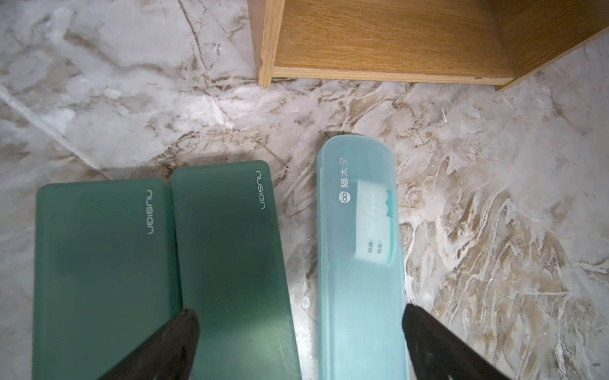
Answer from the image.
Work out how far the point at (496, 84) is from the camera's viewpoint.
Around 26.2 centimetres
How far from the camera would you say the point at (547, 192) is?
Around 27.5 centimetres
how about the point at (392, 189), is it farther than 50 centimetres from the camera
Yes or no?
No
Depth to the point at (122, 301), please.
Around 12.6 centimetres
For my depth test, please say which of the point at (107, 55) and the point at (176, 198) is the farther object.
The point at (107, 55)
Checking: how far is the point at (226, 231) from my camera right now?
Around 14.8 centimetres
